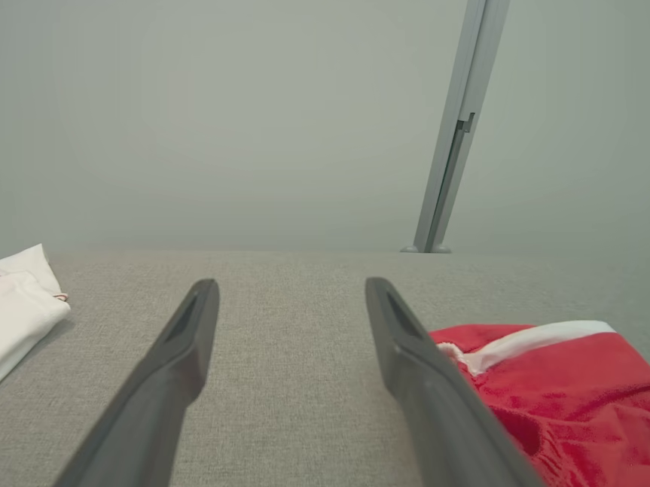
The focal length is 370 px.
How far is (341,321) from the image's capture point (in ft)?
1.041

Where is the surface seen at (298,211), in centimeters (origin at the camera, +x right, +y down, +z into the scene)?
(-5.4, -6.3, 72.8)

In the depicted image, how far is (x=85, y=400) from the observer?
0.221 m

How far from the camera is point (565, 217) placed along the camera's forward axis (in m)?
0.806

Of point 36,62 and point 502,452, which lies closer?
point 502,452

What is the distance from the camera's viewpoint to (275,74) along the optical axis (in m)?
0.618

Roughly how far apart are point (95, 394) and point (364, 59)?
0.606 meters

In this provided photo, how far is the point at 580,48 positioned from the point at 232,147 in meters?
0.624

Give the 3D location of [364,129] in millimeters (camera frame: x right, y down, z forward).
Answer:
(68, -203, 674)

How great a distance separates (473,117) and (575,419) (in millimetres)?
602

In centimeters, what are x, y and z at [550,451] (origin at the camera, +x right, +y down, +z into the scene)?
(10.1, 9.3, 16.4)

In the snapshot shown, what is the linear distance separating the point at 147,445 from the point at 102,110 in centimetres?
69.9

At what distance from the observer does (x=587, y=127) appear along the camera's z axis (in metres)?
0.721

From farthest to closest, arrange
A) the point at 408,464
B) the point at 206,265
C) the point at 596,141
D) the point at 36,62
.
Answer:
the point at 596,141 > the point at 36,62 > the point at 206,265 > the point at 408,464

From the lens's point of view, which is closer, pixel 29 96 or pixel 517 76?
pixel 29 96

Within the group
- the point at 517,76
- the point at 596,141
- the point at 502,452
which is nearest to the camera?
the point at 502,452

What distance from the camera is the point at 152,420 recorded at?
0.061m

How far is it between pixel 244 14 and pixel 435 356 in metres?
0.643

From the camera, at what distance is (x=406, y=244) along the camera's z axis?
79.0 centimetres

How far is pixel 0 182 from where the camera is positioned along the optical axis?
0.632m

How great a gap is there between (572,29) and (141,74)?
72.0 cm

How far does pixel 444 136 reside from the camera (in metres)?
0.702
